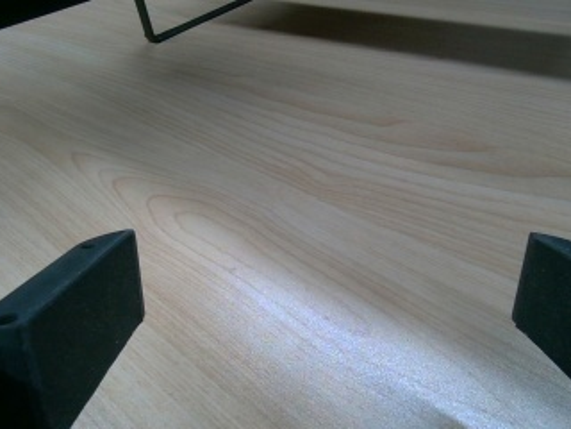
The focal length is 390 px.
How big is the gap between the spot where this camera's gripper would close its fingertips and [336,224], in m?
0.132

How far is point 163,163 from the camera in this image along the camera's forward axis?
305 mm

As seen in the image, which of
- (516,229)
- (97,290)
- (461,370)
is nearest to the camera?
(97,290)

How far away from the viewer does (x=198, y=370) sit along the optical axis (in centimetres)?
18.1

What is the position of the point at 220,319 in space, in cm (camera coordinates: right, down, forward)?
(-3.4, 5.4, 20.1)

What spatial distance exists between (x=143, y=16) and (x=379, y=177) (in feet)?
1.320

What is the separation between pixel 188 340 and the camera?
0.634ft

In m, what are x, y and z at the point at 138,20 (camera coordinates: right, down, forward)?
(-0.219, -0.288, 0.577)

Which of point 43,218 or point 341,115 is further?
point 341,115

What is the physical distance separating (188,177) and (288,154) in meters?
0.077

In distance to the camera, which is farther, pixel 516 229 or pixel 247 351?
pixel 516 229

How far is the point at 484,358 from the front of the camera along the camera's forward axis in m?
0.174

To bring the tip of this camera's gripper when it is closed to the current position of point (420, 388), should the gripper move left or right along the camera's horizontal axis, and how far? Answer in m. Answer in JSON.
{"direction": "right", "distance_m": 0.048}

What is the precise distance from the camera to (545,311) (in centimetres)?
8.6

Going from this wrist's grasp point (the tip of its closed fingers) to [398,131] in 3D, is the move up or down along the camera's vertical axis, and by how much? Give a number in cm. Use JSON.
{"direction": "up", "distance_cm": 7.6}

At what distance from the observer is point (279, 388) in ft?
0.564

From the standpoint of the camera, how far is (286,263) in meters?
0.224

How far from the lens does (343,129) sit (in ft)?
1.050

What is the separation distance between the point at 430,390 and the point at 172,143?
261 mm

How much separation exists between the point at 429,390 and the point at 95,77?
44.8 centimetres

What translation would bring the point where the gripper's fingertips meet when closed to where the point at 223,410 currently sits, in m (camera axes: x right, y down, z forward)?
(-0.037, 0.076, 0.055)

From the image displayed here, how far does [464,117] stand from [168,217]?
24.8cm

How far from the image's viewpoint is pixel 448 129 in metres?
0.308

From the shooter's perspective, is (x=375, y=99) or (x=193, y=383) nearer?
(x=193, y=383)

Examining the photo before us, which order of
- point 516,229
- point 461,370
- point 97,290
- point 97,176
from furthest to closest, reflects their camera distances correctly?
point 97,176 > point 516,229 > point 461,370 > point 97,290

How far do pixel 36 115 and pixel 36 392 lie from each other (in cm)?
40.2

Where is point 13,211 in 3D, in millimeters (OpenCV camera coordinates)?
(-194, -2, 278)
